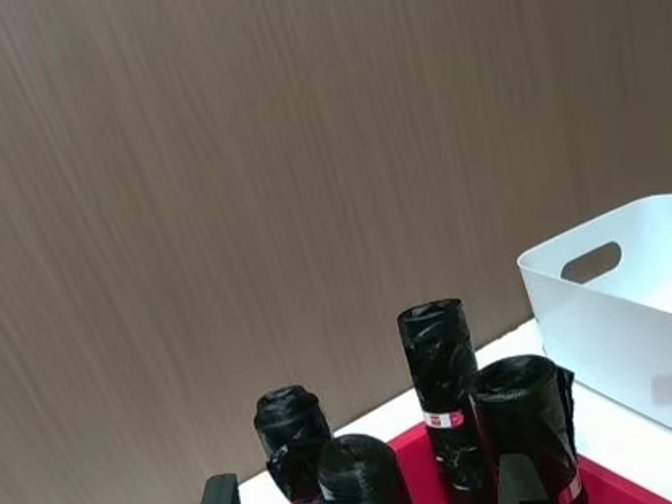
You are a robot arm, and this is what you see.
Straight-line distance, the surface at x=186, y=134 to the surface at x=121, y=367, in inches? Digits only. 7.9
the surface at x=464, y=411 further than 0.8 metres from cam no
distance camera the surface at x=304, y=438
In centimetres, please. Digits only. 37.0
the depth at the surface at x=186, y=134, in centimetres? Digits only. 52.6
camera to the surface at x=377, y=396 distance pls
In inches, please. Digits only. 25.4
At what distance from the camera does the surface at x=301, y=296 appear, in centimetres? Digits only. 59.2
